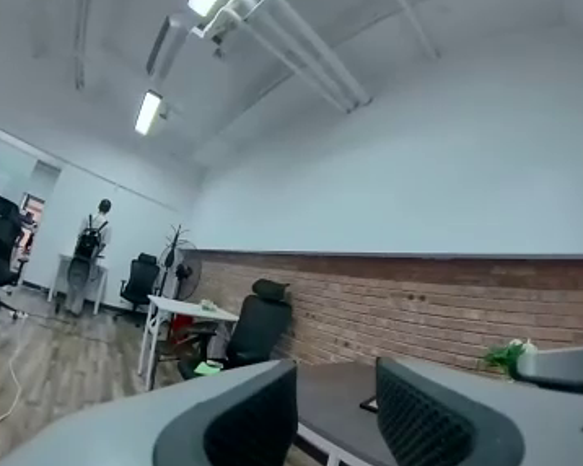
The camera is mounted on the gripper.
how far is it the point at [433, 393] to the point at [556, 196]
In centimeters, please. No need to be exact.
131
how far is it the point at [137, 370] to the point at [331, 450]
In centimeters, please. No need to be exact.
248
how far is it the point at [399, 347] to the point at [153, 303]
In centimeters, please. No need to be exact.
206
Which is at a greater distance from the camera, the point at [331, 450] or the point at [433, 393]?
point at [331, 450]
